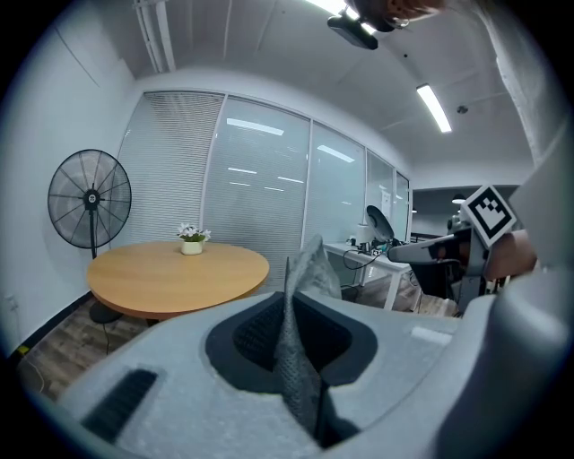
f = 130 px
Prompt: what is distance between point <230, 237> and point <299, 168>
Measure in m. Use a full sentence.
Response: Measured point to point, point <230, 237> and point <299, 168> are 1.08m apart.

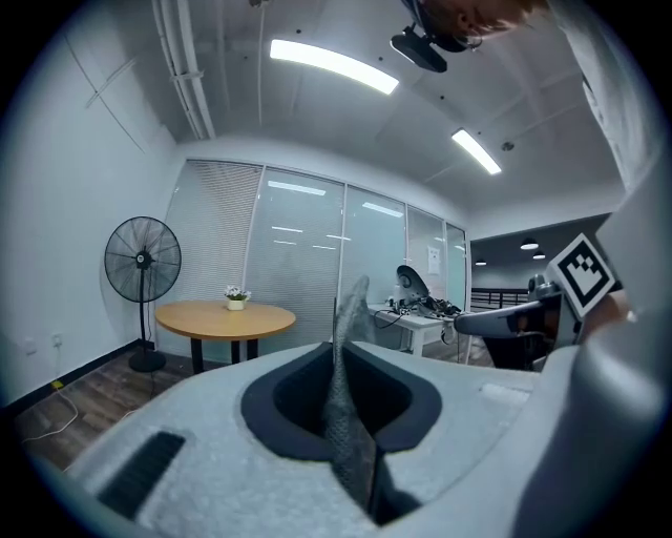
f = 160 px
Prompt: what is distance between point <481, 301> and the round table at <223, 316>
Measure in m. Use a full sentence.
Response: Measured point to point, point <481, 301> and the round table at <223, 316> are 4.69m apart.

